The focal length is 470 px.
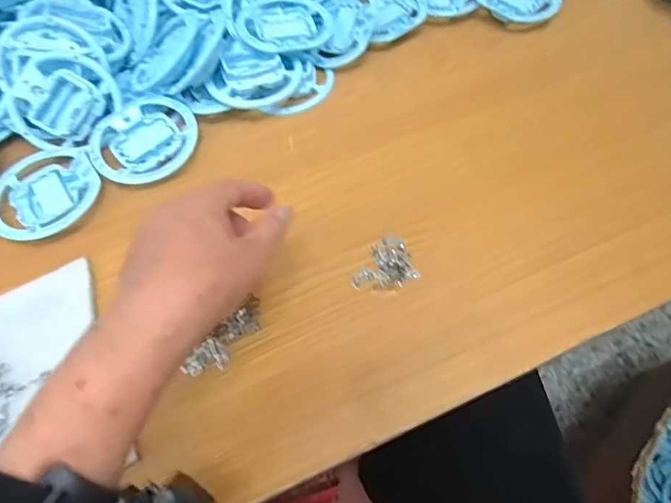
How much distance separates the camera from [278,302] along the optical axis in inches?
16.16

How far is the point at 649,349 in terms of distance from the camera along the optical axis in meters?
1.088

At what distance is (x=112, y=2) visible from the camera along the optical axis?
1.902 feet

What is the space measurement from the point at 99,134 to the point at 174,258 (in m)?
0.306

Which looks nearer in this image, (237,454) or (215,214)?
(215,214)

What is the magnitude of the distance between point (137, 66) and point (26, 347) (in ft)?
1.045

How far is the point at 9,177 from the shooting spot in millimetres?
489

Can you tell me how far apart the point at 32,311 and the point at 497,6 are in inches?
23.34

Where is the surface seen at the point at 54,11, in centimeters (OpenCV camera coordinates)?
(-30.2, -26.0, 50.9)

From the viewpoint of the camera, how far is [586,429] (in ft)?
3.401

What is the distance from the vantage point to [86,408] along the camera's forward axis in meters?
0.227

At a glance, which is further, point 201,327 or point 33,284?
point 33,284

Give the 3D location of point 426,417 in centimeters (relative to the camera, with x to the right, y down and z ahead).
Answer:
(7.1, 12.6, 37.1)

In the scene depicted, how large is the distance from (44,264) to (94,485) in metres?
0.497

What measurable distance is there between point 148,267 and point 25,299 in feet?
0.794

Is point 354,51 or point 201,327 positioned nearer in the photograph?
point 201,327

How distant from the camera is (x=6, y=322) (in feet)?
1.409

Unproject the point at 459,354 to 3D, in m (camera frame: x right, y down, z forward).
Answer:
(0.100, 0.081, 0.380)

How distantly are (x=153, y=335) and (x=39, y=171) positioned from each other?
0.350m

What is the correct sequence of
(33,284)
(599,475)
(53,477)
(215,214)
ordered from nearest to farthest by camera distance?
(53,477), (215,214), (33,284), (599,475)

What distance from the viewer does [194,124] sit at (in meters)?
0.495

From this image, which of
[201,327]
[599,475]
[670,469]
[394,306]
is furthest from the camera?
[599,475]

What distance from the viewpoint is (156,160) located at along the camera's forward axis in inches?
19.30
